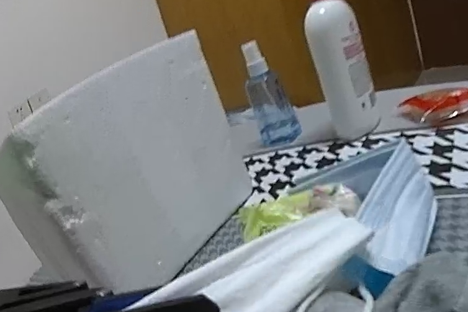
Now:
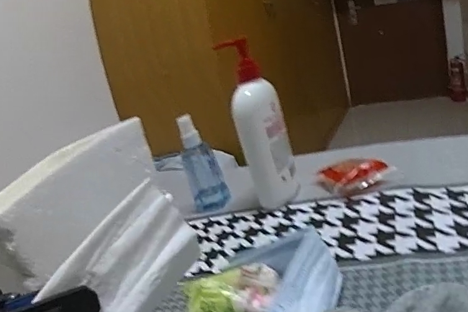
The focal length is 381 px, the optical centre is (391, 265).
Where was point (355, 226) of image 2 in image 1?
[449, 155]
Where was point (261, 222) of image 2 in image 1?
[336, 152]
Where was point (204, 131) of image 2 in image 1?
[273, 86]
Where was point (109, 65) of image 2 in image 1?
[171, 25]
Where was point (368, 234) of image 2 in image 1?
[465, 163]
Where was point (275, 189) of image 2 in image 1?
[354, 117]
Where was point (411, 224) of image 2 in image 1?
out of view
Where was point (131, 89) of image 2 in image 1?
hidden
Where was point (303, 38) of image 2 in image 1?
out of view
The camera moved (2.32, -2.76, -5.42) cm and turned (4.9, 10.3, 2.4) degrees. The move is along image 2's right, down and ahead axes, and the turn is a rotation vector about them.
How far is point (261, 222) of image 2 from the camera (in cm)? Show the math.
Same point in image 1: (336, 152)
Lens distortion: too large to triangulate
Depth by eye ≈ 40.2 cm
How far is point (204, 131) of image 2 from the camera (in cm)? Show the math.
Same point in image 1: (273, 86)
Lens distortion: too large to triangulate
Depth by eye ≈ 136.9 cm
